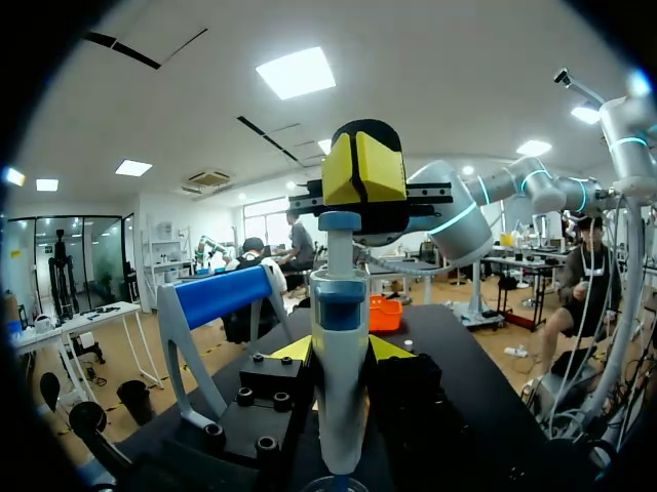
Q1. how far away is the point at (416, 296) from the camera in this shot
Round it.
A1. Approx. 3.6 m.

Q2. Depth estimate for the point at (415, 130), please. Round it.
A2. Approx. 2.7 m.

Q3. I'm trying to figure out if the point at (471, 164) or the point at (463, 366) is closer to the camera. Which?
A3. The point at (463, 366).

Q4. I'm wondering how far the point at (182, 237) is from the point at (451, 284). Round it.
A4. Approx. 6.1 m.

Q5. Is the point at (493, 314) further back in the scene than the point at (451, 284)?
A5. No.

